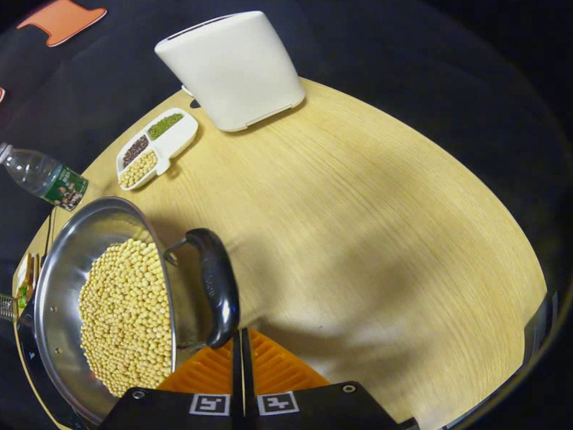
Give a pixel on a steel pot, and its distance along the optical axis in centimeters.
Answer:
(60, 306), 16.4 centimeters

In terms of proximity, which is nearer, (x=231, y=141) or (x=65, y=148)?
(x=231, y=141)

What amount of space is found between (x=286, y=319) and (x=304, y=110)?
0.242 meters

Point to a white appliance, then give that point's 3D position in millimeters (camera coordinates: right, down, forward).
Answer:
(232, 68), at (-40, -161, 176)

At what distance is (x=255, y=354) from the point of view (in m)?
0.097

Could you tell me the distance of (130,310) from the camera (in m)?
0.168

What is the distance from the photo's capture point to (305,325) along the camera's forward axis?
137 mm

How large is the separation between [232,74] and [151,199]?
192 mm

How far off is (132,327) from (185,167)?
0.215 meters

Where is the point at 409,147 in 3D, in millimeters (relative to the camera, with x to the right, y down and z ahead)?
(117, -71, 184)

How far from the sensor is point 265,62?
0.595ft

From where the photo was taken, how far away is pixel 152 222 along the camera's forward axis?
22.7 cm

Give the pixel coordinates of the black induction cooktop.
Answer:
(33, 370)

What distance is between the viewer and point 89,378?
0.120m

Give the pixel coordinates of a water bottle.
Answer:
[42,176]

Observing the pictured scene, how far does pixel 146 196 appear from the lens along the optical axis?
10.07 inches

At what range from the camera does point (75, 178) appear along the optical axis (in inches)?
8.35

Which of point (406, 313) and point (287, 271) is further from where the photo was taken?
point (287, 271)

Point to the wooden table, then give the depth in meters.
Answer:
[361, 241], 0.157 meters

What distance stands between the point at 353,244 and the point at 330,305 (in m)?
0.049

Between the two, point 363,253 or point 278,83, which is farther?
point 278,83

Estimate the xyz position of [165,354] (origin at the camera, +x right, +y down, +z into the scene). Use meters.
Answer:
(-0.094, 0.132, 0.138)
